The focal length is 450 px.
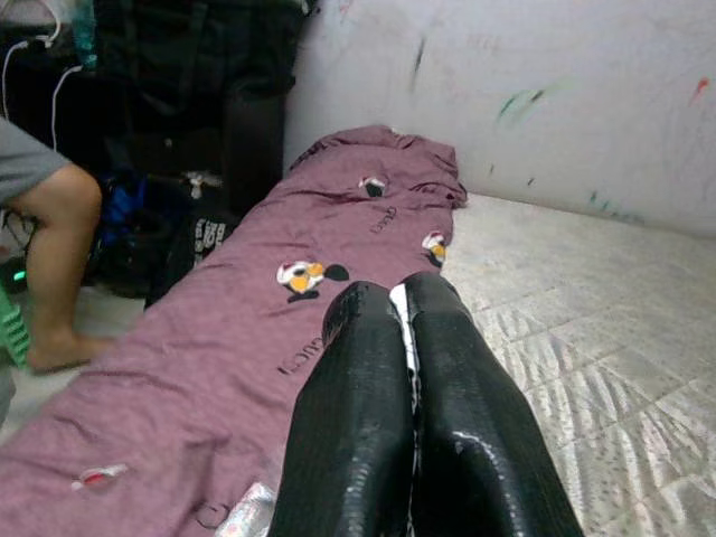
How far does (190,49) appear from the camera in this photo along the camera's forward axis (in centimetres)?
98.4

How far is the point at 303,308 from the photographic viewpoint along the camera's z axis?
751 millimetres

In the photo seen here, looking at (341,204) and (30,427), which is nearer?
(30,427)

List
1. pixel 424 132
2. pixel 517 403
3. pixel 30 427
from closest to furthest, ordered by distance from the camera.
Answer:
1. pixel 517 403
2. pixel 30 427
3. pixel 424 132

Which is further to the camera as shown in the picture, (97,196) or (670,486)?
(97,196)

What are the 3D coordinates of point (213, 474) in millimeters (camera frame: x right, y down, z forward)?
(-140, 205, 442)

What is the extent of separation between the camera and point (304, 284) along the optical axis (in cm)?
80.8

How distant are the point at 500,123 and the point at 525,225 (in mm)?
309

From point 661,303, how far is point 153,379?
935mm

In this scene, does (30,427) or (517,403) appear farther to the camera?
(30,427)

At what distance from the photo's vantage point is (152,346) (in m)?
0.631

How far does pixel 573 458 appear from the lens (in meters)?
0.564

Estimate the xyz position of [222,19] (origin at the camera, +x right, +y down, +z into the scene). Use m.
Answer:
(-0.282, -0.507, 0.951)

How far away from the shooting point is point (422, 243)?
0.984m

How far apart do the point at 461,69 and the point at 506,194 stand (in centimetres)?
37.6

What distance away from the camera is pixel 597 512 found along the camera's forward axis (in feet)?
1.654

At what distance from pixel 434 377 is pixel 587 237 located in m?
1.244

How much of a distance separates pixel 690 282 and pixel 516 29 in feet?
2.440

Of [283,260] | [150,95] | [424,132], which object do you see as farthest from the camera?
[424,132]

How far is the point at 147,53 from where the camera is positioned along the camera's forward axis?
3.328 feet

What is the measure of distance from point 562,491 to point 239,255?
851 millimetres

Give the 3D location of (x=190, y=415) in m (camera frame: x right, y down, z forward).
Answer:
(-0.193, 0.176, 0.528)

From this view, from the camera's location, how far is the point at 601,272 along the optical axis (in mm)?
1003
